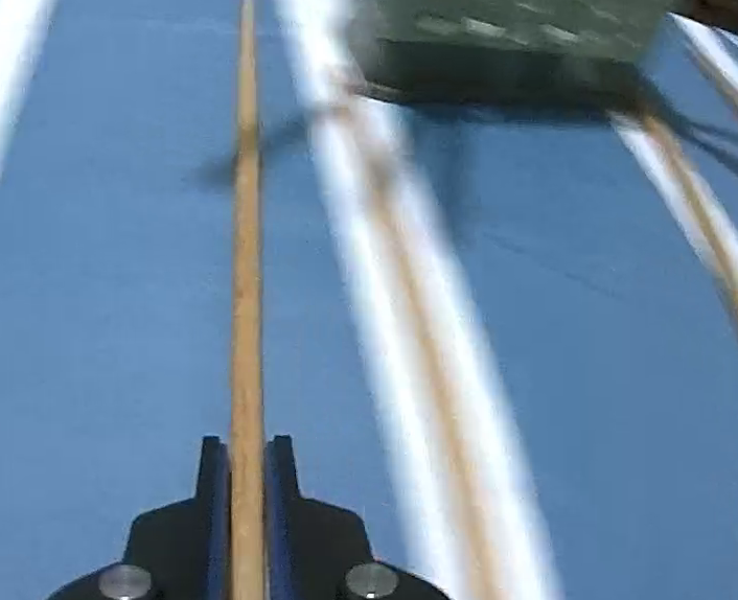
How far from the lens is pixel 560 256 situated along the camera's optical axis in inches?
7.52

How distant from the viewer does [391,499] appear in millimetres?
133

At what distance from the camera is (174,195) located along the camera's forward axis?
0.174 metres

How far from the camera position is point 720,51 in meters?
0.353

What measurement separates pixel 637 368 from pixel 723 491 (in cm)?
4.4

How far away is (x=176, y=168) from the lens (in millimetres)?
181

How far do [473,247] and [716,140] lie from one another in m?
0.173

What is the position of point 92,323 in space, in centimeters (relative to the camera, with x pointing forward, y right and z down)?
(14.3, -6.5, 0.6)

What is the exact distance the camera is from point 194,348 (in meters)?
0.145

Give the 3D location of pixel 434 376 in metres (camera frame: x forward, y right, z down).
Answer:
(0.155, 0.016, 0.018)

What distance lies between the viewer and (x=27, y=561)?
106mm

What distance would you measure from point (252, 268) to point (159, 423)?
0.048m

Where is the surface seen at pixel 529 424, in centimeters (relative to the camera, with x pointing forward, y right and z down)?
(15.1, 4.0, 3.0)

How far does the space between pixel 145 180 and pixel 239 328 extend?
0.061 m

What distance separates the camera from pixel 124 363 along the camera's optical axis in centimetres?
13.9

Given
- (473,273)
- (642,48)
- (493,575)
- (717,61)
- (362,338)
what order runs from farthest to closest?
(717,61)
(642,48)
(473,273)
(362,338)
(493,575)

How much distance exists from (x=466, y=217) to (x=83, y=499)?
0.133 m

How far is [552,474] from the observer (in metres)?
0.145

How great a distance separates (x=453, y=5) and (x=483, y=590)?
0.580 ft

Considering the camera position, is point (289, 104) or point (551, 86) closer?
point (289, 104)

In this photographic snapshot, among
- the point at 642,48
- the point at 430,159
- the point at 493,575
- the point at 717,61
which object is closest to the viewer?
the point at 493,575

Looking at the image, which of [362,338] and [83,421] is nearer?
[83,421]

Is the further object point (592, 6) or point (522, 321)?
point (592, 6)
